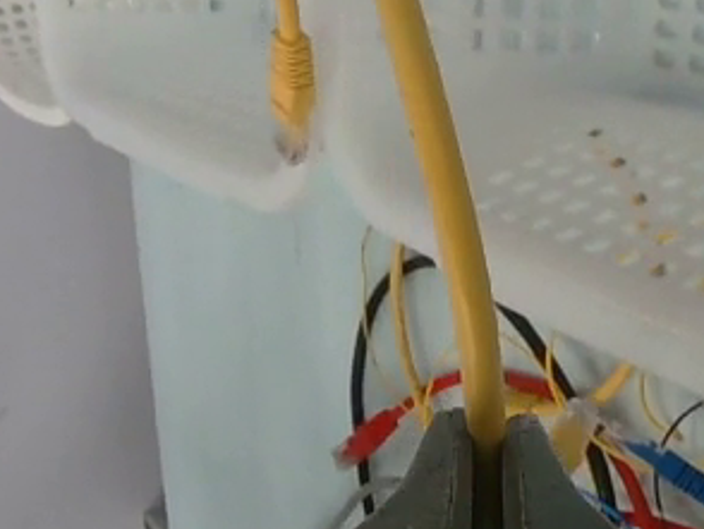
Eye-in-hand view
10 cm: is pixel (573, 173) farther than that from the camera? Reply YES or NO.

YES

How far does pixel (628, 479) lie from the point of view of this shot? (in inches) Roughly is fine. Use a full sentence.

In this image, the depth of pixel (628, 479) is roughly 13 in.

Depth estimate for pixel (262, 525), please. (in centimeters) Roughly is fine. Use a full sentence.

From where the picture was taken, pixel (262, 525) is about 66 cm away.

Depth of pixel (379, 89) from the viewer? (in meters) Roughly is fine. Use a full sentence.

Measured from the camera, pixel (379, 89) is 0.29 m away.

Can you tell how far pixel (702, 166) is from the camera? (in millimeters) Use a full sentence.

The z-distance from the camera to pixel (702, 166) is 256 mm.

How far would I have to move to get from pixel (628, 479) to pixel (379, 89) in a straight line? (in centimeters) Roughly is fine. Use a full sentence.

Measured in 3D, the distance from pixel (628, 479) to pixel (379, 89) is 17 cm.

